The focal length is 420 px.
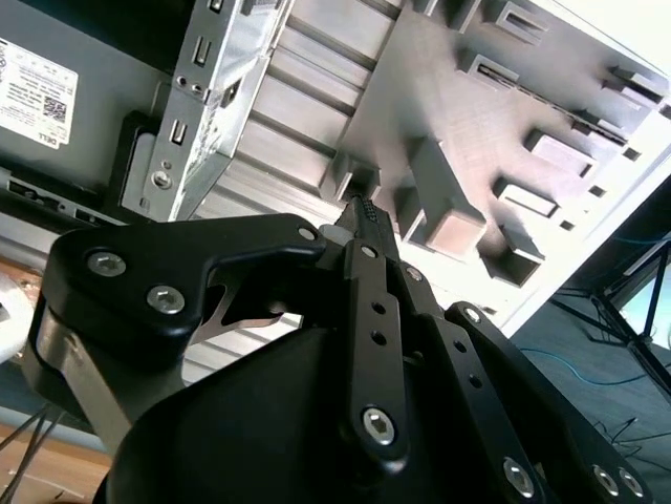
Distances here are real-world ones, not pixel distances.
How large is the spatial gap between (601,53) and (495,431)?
0.344 meters

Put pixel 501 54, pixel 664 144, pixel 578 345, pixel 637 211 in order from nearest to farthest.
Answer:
pixel 501 54 → pixel 664 144 → pixel 637 211 → pixel 578 345

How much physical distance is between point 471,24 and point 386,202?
15.5 cm

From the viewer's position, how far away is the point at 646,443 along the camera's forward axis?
1.945m

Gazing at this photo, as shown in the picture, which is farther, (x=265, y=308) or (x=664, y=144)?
(x=664, y=144)

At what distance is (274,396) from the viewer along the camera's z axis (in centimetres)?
7.1

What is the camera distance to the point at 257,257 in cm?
10.1

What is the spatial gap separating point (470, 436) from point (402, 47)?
1.006ft

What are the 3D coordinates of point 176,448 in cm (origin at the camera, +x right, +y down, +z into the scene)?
(-2.1, 2.7, 5.6)

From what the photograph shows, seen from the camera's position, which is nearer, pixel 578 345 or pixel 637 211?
pixel 637 211

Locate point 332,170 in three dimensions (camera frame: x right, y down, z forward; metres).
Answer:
(-0.001, -0.069, 0.371)

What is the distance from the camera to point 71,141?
207 millimetres

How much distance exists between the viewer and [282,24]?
305mm

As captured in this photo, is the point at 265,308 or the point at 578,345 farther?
the point at 578,345

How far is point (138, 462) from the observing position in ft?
0.176

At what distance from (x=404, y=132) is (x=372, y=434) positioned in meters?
0.316

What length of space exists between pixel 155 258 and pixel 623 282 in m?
1.497

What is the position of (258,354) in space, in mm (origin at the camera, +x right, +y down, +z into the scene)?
(-14, 20, 79)

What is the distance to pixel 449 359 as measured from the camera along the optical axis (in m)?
0.090

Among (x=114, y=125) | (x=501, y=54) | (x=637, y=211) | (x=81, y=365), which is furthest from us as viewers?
(x=637, y=211)

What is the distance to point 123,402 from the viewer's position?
6.8 cm

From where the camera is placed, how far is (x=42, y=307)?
0.082 metres

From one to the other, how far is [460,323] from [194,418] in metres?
0.081
